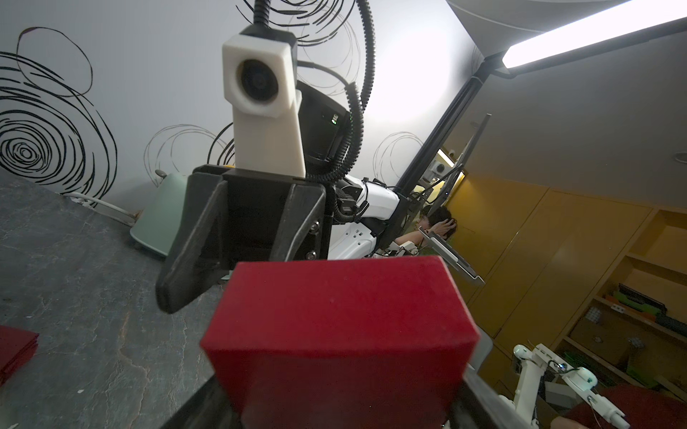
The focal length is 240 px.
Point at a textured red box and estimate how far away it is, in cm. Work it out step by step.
Location: (335, 343)
Opposite edges: (200, 342), (476, 342)
Span in the image = 476 − 200 = 276 px
True span ≈ 8.3 cm
Distance from the camera = focal length × true span ÷ span in the image = 240 × 8.3 ÷ 276 = 7.2 cm
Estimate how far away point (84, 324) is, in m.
0.326
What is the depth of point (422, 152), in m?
0.776
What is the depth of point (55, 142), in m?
0.521
